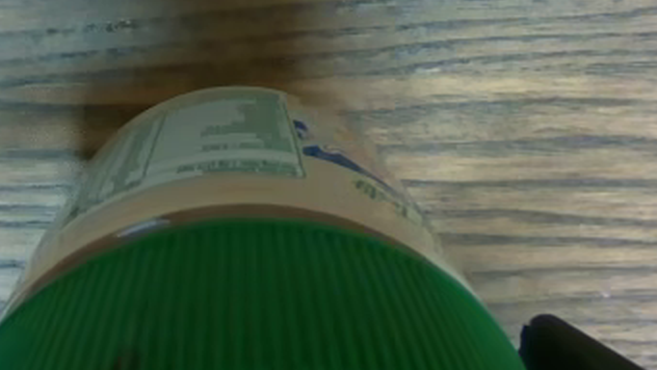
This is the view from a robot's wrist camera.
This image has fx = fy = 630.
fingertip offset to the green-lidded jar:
0.002 m left, then 0.030 m up, then 0.028 m back
